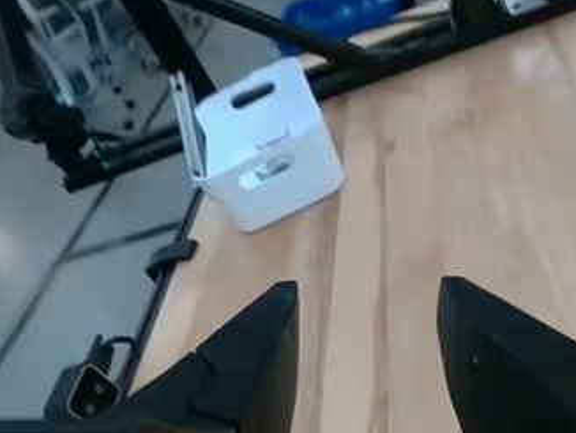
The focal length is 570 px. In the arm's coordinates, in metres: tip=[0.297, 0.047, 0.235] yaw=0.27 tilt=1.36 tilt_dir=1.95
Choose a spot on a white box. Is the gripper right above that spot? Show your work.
White box: pixel (264, 161)
Spot straight below the gripper: below the image
Error right in the image: about -0.135 m
Error up in the image: about 0.382 m
Image right, in the arm's axes = (cos(yaw), sin(yaw)) = (cos(0.27), sin(0.27)) = (0.964, 0.267)
Image up, in the arm's axes = (-sin(yaw), cos(yaw)) = (-0.267, 0.964)
Move = error right * image right + error up * image up = -0.135 * (0.964, 0.267) + 0.382 * (-0.267, 0.964) = (-0.232, 0.332) m
Target = tip + move = (0.297, 0.047) + (-0.232, 0.332) = (0.065, 0.379) m
Distance to move = sqrt((-0.232)^2 + 0.332^2) = 0.405 m
Lined up (within 0.02 m)? 0.405 >= 0.02, so no
